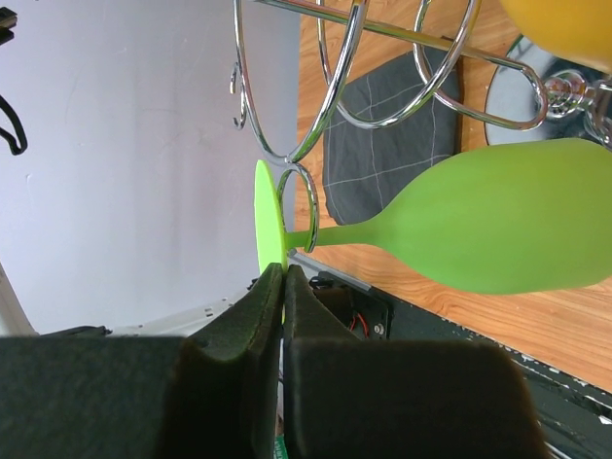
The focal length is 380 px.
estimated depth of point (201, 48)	72.8 cm
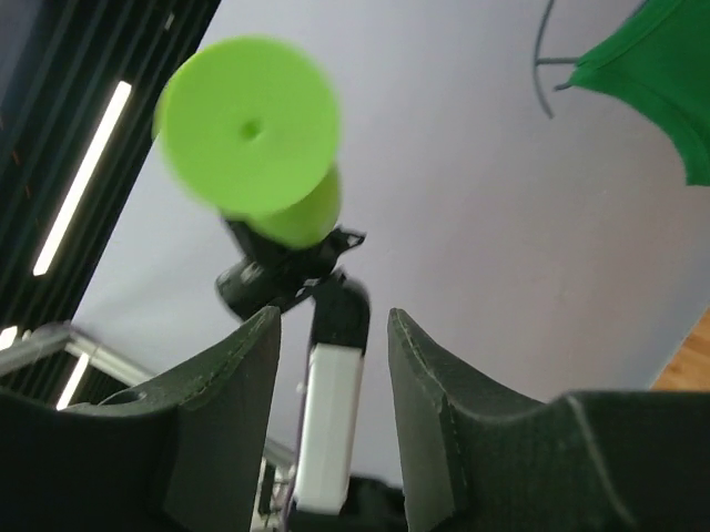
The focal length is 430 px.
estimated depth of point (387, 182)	74.4 cm
